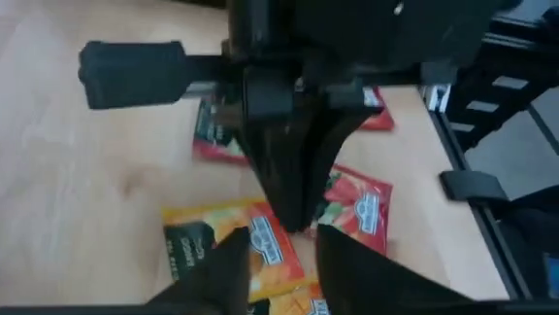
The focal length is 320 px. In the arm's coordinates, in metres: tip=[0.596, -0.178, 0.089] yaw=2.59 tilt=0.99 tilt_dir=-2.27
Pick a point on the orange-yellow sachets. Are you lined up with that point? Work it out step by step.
Orange-yellow sachets: pixel (260, 268)
Going straight down, the gripper lands at: (235, 298)
Offset right in the picture ≈ 0.013 m
Offset up in the picture ≈ 0.016 m
Picture right, in the arm's axes = (cos(yaw), sin(yaw)) = (cos(2.59), sin(2.59)) = (-0.852, 0.524)
Picture up, in the arm's axes = (-sin(yaw), cos(yaw)) = (-0.524, -0.852)
Move = offset right × picture right + offset up × picture up = 0.013 × (-0.852, 0.524) + 0.016 × (-0.524, -0.852) = (-0.019, -0.007) m
Target = tip + move = (0.596, -0.178) + (-0.019, -0.007) = (0.577, -0.185) m
Length of the move = √((-0.019)² + (-0.007)²) = 0.02025 m
Lined up (within 0.02 m)? 0.02025 ≥ 0.02, so no
